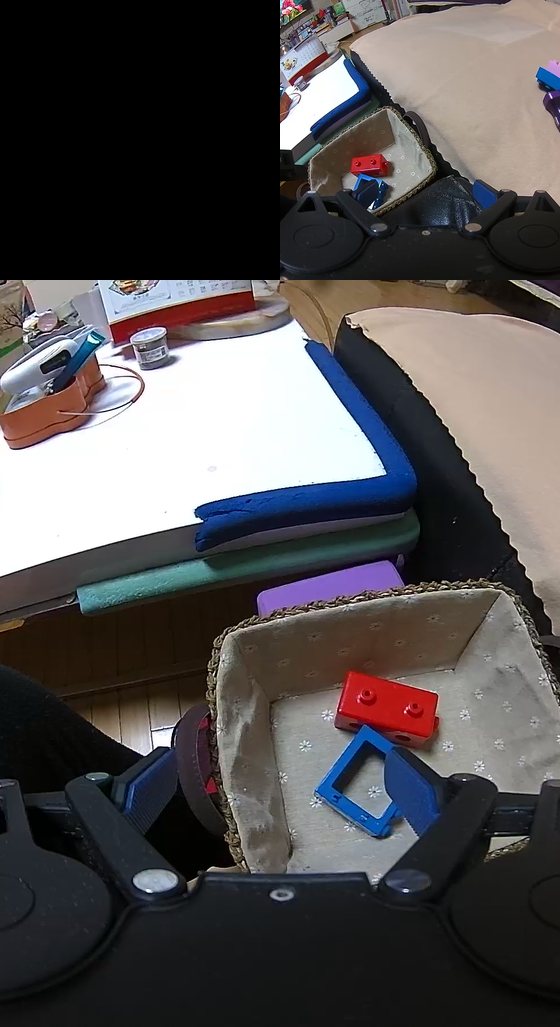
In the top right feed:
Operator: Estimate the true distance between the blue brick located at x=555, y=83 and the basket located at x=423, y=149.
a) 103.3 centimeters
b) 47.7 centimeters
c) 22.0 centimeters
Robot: c) 22.0 centimeters
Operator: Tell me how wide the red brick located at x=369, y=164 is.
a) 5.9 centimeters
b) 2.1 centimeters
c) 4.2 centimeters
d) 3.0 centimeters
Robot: c) 4.2 centimeters
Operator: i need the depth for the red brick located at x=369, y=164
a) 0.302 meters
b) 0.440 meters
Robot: a) 0.302 meters
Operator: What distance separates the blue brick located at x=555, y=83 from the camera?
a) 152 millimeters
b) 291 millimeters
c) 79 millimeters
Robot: a) 152 millimeters
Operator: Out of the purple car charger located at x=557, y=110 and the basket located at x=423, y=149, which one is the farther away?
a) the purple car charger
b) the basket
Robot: b) the basket
